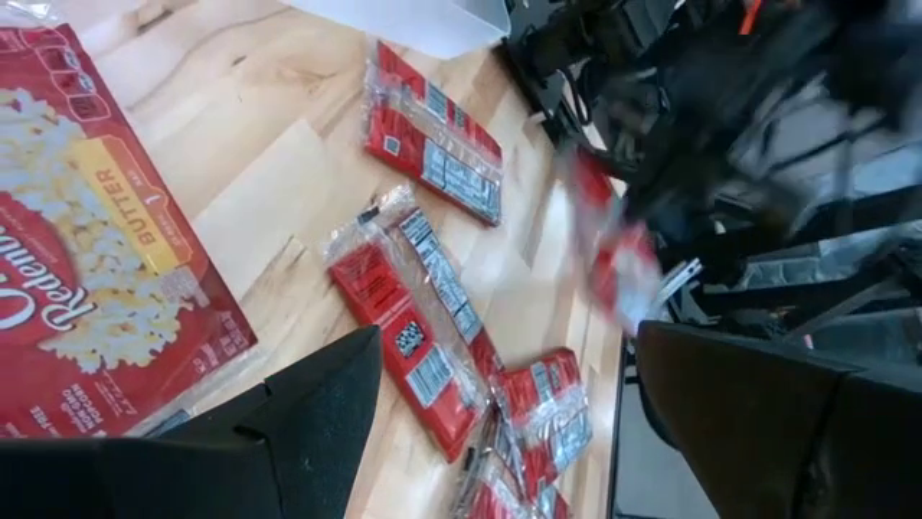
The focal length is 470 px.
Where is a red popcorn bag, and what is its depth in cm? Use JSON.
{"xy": [392, 274], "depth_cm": 33.1}
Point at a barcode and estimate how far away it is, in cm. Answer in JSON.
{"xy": [430, 375], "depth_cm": 33.2}
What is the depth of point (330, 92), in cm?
34.7
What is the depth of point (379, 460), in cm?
29.8
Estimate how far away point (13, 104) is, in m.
0.183
